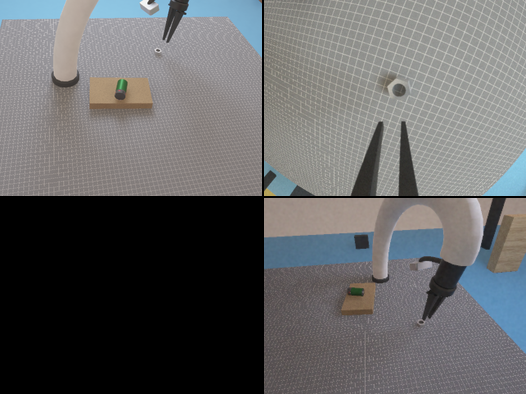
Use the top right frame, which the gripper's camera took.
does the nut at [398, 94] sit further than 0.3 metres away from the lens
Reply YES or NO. NO.
